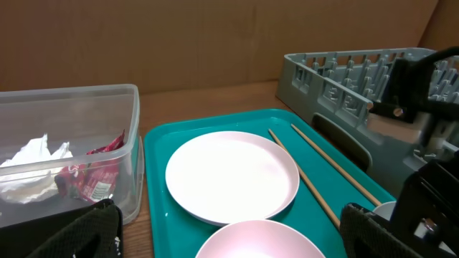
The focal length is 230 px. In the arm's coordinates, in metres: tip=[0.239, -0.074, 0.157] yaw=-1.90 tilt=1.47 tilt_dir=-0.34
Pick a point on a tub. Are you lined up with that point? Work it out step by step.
Tub: pixel (72, 136)
Where the gripper would land if lowered straight down: below the image
Gap right in the image ≈ -0.249 m
Gap up in the image ≈ 0.250 m
Image right, in the arm's axes = (cos(yaw), sin(yaw)) = (cos(-1.90), sin(-1.90)) = (-0.323, -0.946)
Image up, in the arm's axes = (-sin(yaw), cos(yaw)) = (0.946, -0.323)
Move = gap right × image right + gap up × image up = -0.249 × (-0.323, -0.946) + 0.250 × (0.946, -0.323) = (0.317, 0.155) m
Goal = tip + move = (0.239, -0.074) + (0.317, 0.155) = (0.556, 0.081) m
Length of the move = √(0.317² + 0.155²) = 0.353 m
Lined up (within 0.02 m)? 0.353 ≥ 0.02, so no
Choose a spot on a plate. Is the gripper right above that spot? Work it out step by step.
Plate: pixel (233, 175)
Where the gripper would land if lowered straight down: below the image
Gap right in the image ≈ 0.013 m
Gap up in the image ≈ 0.194 m
Image right, in the arm's axes = (cos(yaw), sin(yaw)) = (cos(-1.90), sin(-1.90)) = (-0.323, -0.946)
Image up, in the arm's axes = (-sin(yaw), cos(yaw)) = (0.946, -0.323)
Move = gap right × image right + gap up × image up = 0.013 × (-0.323, -0.946) + 0.194 × (0.946, -0.323) = (0.179, -0.075) m
Goal = tip + move = (0.239, -0.074) + (0.179, -0.075) = (0.418, -0.149) m
Length of the move = √(0.179² + (-0.075)²) = 0.194 m
Lined up (within 0.02 m)? 0.194 ≥ 0.02, so no
